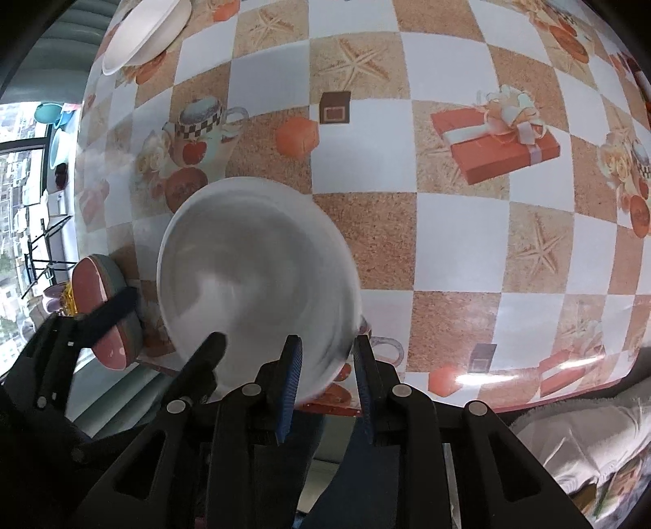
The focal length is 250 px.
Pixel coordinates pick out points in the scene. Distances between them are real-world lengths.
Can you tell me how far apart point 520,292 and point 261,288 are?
0.180m

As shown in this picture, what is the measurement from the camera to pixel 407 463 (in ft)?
0.143

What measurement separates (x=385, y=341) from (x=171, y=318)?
14.5 centimetres

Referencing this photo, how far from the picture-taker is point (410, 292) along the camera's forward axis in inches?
6.29

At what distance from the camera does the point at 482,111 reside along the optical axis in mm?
114

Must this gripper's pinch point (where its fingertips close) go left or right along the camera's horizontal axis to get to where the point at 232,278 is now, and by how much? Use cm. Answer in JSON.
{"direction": "left", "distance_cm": 6.0}

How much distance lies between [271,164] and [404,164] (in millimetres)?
86

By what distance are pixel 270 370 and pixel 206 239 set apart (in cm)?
8.6

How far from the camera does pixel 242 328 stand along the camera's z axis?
0.153 meters

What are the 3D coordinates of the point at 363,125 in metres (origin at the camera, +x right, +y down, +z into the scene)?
(0.023, -0.093, 0.136)

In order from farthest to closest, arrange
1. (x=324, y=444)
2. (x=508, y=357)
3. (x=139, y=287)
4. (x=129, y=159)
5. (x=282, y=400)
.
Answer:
(x=324, y=444) → (x=139, y=287) → (x=129, y=159) → (x=508, y=357) → (x=282, y=400)

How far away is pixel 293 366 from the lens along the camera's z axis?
9.0cm

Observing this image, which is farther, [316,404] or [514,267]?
[316,404]

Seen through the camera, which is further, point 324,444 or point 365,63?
point 324,444

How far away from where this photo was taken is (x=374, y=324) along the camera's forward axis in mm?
171

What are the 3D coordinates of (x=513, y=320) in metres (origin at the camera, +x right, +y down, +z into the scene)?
(0.138, 0.034, 0.147)

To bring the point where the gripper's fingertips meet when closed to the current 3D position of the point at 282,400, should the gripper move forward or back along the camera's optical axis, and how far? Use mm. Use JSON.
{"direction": "back", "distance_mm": 59}

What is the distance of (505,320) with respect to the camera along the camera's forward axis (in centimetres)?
14.8

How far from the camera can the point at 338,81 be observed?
0.129 m

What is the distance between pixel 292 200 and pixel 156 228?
0.164 m

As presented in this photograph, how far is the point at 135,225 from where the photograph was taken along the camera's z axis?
19.9 cm

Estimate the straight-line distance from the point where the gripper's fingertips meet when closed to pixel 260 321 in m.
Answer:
0.050

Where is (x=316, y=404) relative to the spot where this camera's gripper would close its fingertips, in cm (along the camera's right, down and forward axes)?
(-1.1, 7.8, 7.3)

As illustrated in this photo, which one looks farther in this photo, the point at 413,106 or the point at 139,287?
the point at 139,287

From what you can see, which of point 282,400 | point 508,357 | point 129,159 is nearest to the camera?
point 282,400

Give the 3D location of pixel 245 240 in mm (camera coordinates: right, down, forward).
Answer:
(-47, -20, 139)

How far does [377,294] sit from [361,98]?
130 millimetres
